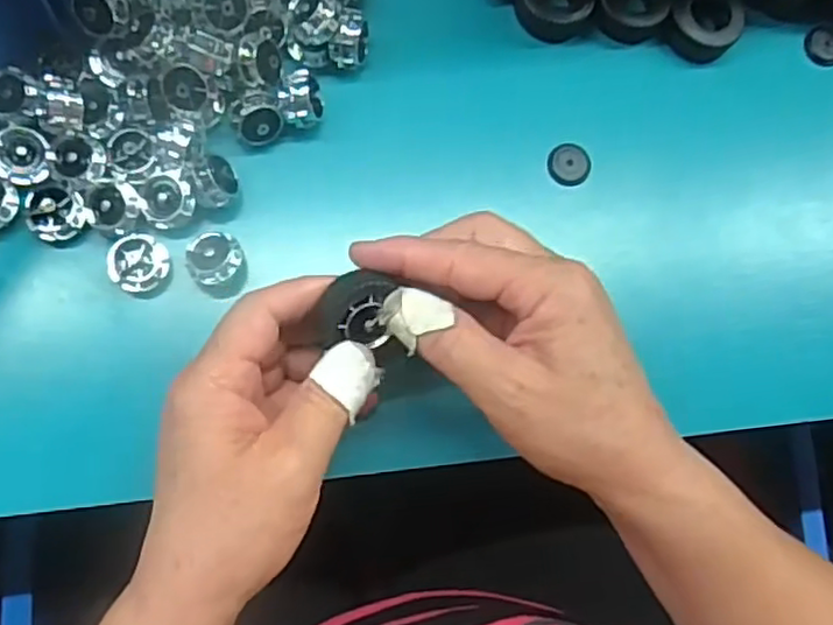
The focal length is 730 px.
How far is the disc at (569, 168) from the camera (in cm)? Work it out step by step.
Edge pixels: (546, 165), (591, 165)
Actual span ≈ 2.2 cm
Apparent span = 591 − 546 = 45 px
Distance from the camera = focal length × actual span ÷ apparent span = 730 × 2.2 ÷ 45 = 35.7 cm
